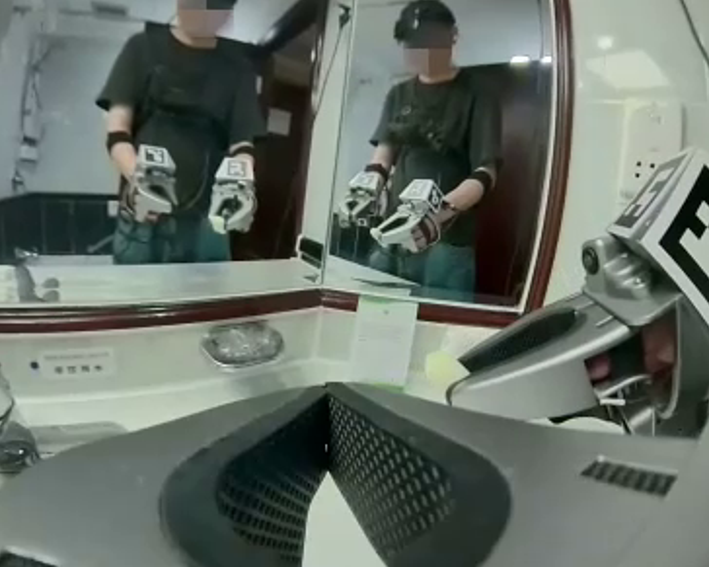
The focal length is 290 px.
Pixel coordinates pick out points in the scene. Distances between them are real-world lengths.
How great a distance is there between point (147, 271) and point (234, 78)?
26.80 inches

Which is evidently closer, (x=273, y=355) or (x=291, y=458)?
(x=291, y=458)

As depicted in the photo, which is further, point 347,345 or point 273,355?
point 347,345

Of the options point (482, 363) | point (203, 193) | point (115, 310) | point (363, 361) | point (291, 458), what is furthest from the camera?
point (203, 193)

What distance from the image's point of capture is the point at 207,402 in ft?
1.208

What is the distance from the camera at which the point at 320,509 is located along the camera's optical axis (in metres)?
0.264

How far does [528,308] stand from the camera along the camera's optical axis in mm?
490

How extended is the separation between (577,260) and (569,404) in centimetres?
40.9

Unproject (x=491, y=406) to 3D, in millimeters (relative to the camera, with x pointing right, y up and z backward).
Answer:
(75, -68, -153)

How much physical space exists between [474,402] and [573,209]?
43.9 centimetres

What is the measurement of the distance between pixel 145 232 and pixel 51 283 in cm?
46.3

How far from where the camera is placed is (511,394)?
0.146 metres

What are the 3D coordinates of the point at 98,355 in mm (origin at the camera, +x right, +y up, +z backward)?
(-320, -105, -294)

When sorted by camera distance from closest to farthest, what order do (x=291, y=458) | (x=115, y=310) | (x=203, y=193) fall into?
(x=291, y=458), (x=115, y=310), (x=203, y=193)

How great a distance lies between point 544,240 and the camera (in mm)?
456

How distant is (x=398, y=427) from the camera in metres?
0.082

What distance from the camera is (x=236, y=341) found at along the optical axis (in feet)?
1.237

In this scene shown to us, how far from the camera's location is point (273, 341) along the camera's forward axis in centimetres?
39.8

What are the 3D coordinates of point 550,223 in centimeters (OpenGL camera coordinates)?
(33.1, 9.1, -44.6)

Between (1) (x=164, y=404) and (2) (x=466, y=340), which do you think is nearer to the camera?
(1) (x=164, y=404)

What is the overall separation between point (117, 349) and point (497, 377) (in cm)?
40.8

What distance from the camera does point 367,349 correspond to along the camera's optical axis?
0.460 m

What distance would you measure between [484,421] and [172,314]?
1.235 feet
